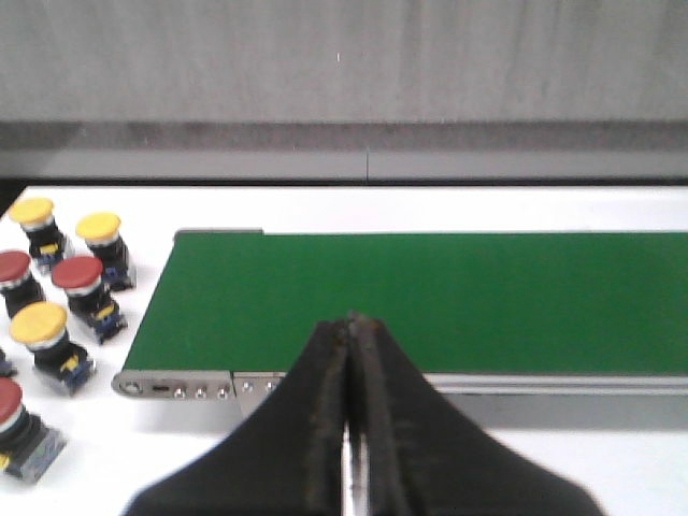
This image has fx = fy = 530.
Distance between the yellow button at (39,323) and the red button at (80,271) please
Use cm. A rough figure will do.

5 cm

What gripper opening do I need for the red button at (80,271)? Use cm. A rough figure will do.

4 cm

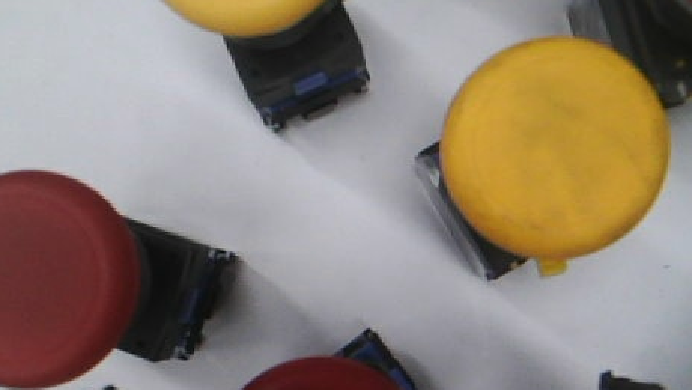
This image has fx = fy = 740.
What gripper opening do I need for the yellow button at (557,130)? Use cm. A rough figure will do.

4 cm

